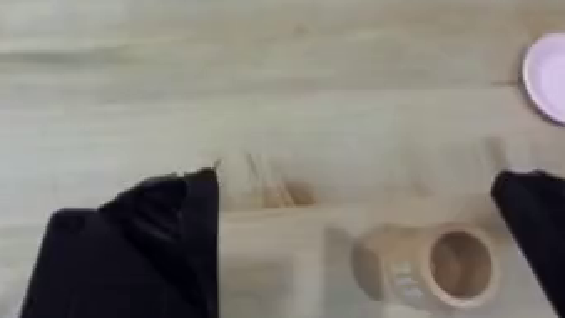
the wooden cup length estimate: 10 cm
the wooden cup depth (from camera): 40 cm
